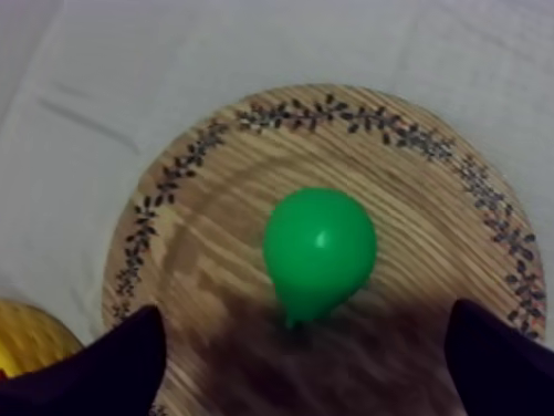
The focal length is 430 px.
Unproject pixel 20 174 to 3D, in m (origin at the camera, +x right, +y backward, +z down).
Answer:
(-0.284, -0.411, -0.038)

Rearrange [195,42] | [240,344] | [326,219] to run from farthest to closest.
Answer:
[195,42], [240,344], [326,219]

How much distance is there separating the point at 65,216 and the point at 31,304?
0.099 metres

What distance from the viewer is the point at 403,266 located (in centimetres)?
27.8

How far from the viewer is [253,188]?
0.316 meters

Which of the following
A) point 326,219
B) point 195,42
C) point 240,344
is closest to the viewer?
point 326,219

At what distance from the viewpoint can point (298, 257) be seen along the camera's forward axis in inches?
9.62

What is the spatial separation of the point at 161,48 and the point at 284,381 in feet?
1.012

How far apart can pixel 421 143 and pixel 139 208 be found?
0.725ft

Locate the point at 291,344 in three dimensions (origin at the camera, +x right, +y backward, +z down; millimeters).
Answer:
(10, -292, 97)

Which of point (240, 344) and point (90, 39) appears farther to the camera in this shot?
point (90, 39)

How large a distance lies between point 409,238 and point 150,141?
229 mm

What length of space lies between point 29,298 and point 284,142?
300mm

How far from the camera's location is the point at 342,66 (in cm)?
31.2

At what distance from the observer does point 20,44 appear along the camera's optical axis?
0.374 meters

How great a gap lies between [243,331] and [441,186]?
17.4 centimetres

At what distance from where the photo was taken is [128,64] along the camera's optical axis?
0.381 meters

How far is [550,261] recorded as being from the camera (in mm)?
247

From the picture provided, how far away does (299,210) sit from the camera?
0.252 meters

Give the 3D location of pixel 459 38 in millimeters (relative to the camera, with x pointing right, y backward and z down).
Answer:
(136, -284, -129)

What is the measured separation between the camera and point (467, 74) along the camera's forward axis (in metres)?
0.280

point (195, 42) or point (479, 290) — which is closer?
point (479, 290)

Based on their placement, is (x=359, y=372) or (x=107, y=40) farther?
(x=107, y=40)
